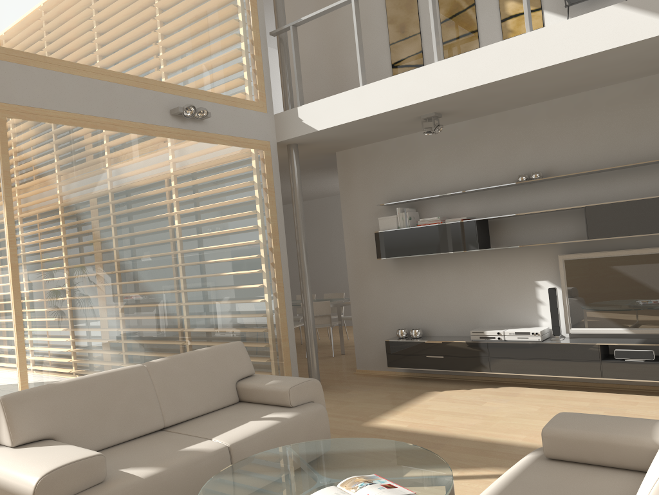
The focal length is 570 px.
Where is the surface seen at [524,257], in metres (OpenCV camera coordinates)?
(1.92, 0.10, 5.60)

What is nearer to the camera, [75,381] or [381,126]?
[75,381]

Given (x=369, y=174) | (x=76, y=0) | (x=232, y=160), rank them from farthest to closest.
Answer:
(x=369, y=174)
(x=232, y=160)
(x=76, y=0)

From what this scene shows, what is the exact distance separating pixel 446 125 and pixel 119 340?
3868 mm

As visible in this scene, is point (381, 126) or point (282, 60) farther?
point (282, 60)

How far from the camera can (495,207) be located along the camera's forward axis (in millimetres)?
5762

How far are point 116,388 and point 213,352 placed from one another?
2.67 ft

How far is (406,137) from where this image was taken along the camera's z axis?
251 inches

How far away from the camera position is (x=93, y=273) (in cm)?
436

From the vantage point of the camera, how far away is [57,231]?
4.17 meters

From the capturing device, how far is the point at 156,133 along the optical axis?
491 cm

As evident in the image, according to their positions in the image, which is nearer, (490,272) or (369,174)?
(490,272)

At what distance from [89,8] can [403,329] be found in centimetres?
430

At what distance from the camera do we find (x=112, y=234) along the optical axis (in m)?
4.52

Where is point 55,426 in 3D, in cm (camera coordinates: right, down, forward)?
(-152, 99, 316)

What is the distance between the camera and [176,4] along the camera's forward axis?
5212mm

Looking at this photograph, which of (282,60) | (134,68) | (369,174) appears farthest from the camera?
(369,174)

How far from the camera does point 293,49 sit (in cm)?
595

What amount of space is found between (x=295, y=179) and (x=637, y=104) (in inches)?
131

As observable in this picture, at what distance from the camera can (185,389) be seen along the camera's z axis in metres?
3.85

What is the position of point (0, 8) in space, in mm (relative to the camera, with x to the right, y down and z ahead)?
(-2304, -1674, 3995)

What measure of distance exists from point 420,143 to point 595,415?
411 centimetres

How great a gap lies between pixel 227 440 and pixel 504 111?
412 centimetres
